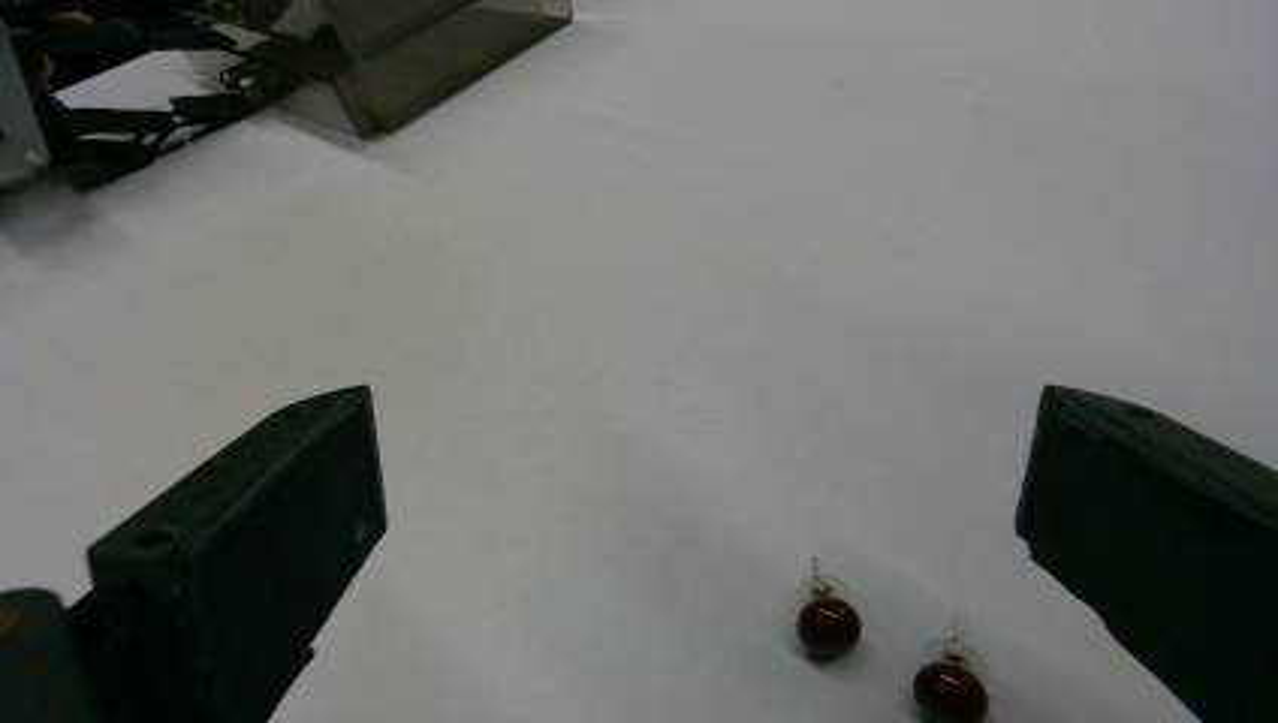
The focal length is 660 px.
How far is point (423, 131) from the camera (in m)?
0.317
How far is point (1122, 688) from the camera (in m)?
0.110
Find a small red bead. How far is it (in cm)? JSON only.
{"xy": [827, 616], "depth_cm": 12.1}
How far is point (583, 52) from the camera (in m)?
0.343
